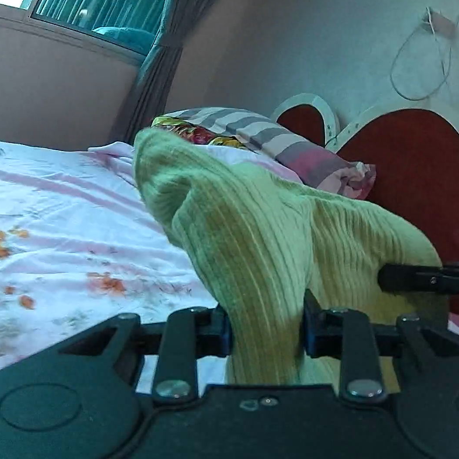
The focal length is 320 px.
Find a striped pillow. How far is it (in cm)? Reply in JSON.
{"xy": [318, 167], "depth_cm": 91.4}
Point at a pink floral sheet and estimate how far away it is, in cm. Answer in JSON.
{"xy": [46, 244], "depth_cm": 39.9}
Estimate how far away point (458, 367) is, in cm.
6.0
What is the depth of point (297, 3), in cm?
148.3
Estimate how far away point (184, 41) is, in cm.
154.3
